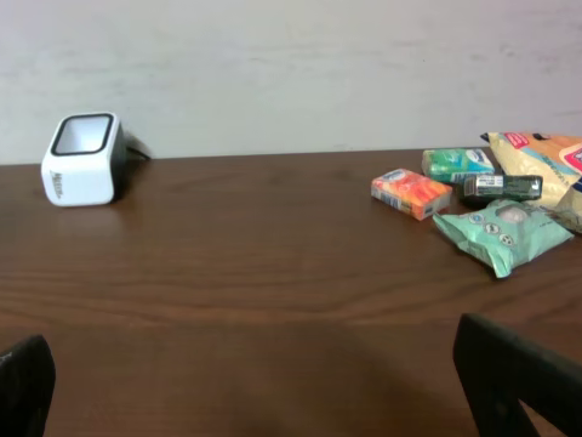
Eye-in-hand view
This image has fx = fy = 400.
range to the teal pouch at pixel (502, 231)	35 centimetres
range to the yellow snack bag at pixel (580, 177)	40 centimetres
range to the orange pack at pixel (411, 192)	43 centimetres
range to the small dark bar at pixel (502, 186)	40 centimetres
